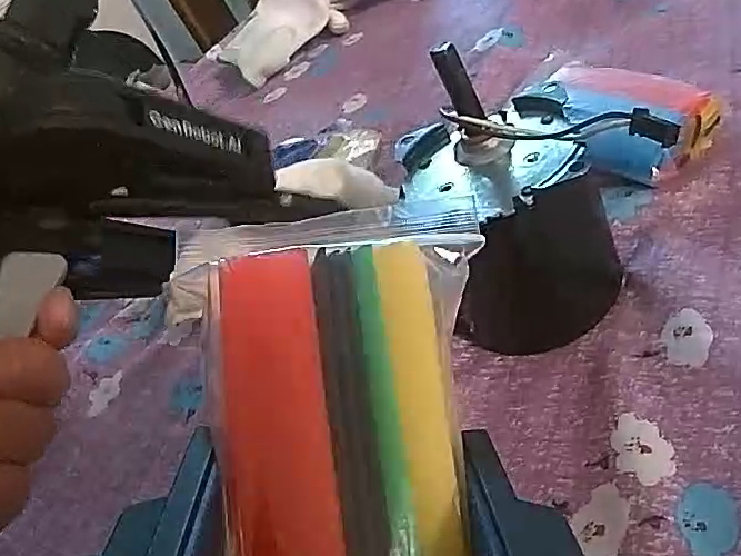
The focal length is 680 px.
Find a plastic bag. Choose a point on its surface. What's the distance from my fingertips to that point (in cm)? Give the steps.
Where the fingertips would meet: pixel (338, 456), depth ≈ 12.9 cm
Plastic bag: pixel (330, 320), depth ≈ 11.4 cm
Forward = object depth − fingertip depth = 11.4 − 12.9 = -1.5 cm
Right of the fingertips ≈ -0.1 cm
Down from the fingertips ≈ -2.8 cm
Distance = √(forward² + right² + down²) = √((-1.5)² + (-0.1)² + (-2.8)²) = 3.2 cm
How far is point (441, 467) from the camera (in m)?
0.103
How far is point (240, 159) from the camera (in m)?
0.191
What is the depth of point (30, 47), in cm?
18.2
